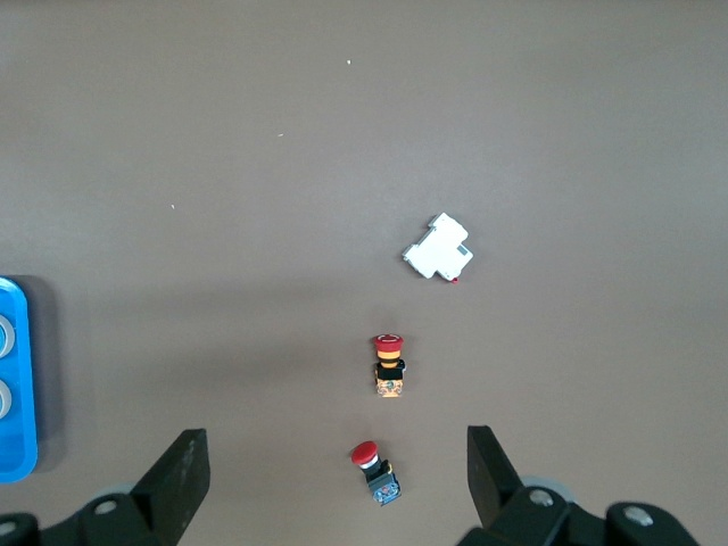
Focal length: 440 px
**I'd like the distance from the camera to point <627, 490>.**
0.626 meters

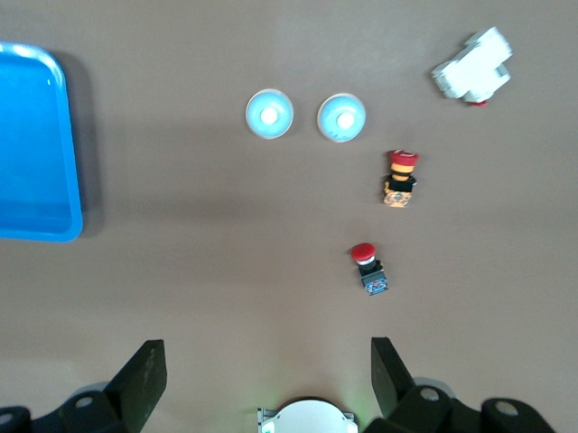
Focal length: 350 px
**I'd like the distance from the camera to point <270, 109>.**
0.440 meters

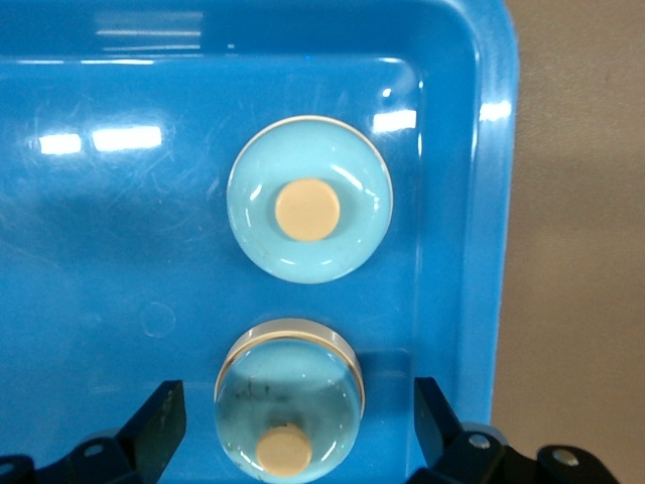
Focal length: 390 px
**I'd like the distance from the camera to point <376, 255>.**
0.165 meters

